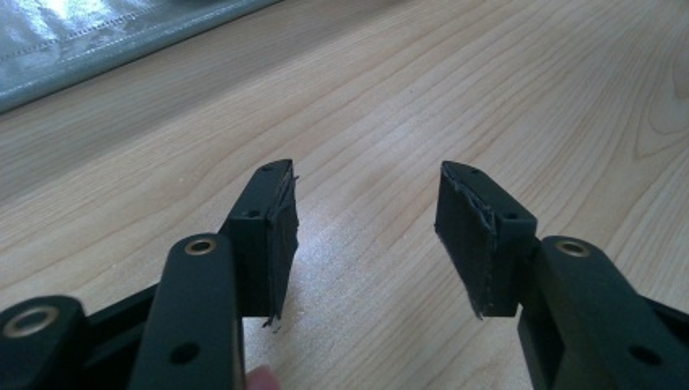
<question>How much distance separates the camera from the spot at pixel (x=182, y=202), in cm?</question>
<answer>13.8</answer>
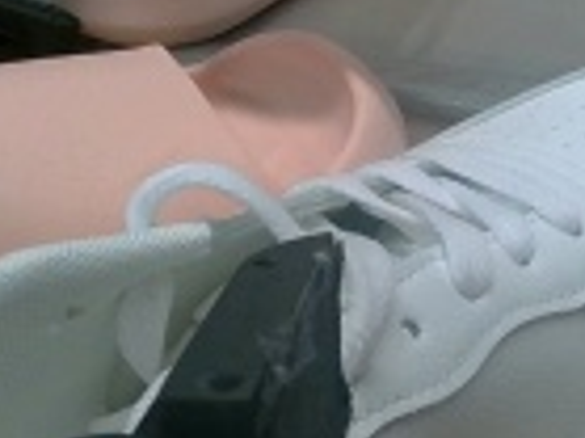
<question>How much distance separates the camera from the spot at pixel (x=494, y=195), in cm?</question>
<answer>17.6</answer>
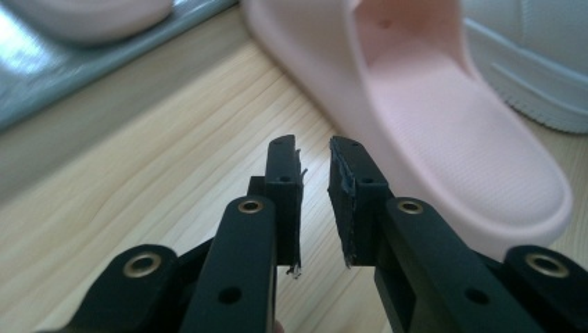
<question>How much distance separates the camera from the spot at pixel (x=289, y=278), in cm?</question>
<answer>13.9</answer>
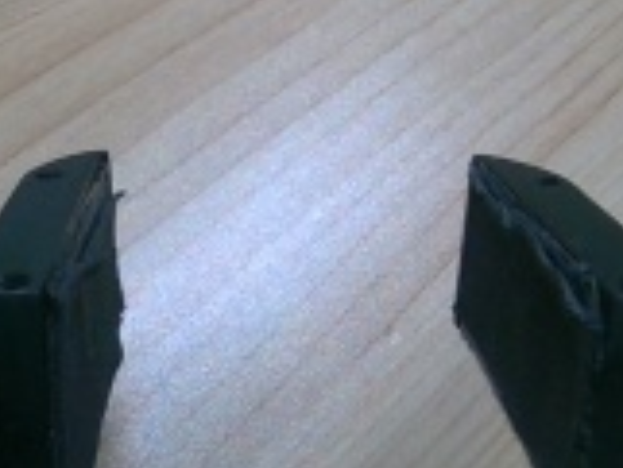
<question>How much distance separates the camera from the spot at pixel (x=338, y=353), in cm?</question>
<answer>13.5</answer>
